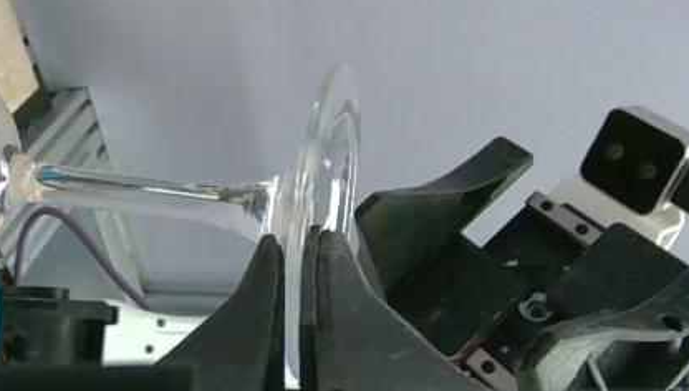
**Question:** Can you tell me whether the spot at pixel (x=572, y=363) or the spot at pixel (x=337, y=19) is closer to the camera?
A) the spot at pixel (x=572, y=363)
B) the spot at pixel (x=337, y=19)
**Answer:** A)

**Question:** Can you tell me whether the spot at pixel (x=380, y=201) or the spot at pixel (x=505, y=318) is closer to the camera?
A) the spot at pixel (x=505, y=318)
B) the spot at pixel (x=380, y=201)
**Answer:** B)

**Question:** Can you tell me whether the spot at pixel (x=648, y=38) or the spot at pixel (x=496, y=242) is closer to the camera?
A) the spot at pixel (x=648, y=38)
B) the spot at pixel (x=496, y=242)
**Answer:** B)

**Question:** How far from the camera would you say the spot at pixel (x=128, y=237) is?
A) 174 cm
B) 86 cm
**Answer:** B)

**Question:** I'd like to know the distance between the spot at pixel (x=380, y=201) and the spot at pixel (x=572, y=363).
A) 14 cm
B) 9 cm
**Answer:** B)

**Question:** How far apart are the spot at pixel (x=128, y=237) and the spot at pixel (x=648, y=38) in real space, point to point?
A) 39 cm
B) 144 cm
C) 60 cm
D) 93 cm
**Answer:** C)

